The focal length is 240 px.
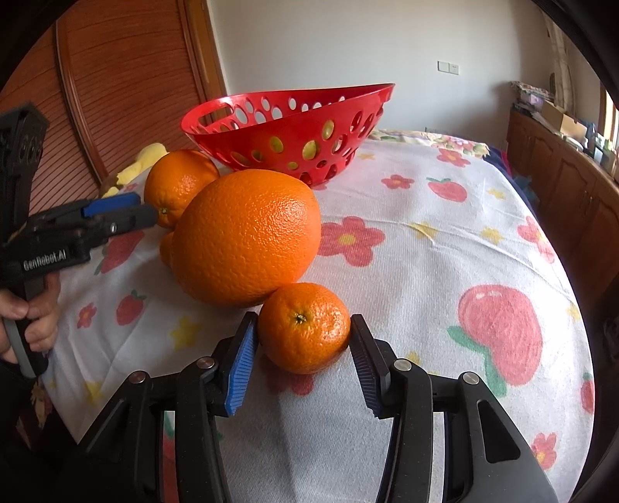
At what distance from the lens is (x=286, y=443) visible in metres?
0.09

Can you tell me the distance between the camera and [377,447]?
8.2 cm

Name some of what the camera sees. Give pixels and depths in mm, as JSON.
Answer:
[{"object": "big orange", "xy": [248, 236], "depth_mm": 107}, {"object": "basket", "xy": [294, 136], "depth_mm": 164}, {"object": "bedspread", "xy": [426, 240], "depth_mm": 171}, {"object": "mandarin", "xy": [304, 327], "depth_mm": 96}]

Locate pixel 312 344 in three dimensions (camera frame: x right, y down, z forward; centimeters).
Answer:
(0.4, 3.7, 9.4)

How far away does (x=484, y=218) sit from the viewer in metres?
0.18

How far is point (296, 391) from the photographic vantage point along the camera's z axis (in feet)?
0.36

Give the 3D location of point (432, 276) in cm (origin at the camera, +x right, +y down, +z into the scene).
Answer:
(8.9, 1.4, 14.7)

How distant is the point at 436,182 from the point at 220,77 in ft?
7.61

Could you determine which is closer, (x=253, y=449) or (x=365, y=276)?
(x=253, y=449)

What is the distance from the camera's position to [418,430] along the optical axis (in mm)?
44

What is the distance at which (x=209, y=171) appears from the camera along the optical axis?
19.8cm

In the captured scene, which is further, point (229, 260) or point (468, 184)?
point (468, 184)

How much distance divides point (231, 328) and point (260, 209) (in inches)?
3.09

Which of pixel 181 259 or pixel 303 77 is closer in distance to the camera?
pixel 181 259

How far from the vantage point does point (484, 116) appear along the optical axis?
1.25 m

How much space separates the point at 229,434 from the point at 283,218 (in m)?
0.12

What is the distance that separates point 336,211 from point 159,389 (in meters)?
0.19

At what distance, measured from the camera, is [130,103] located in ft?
2.03
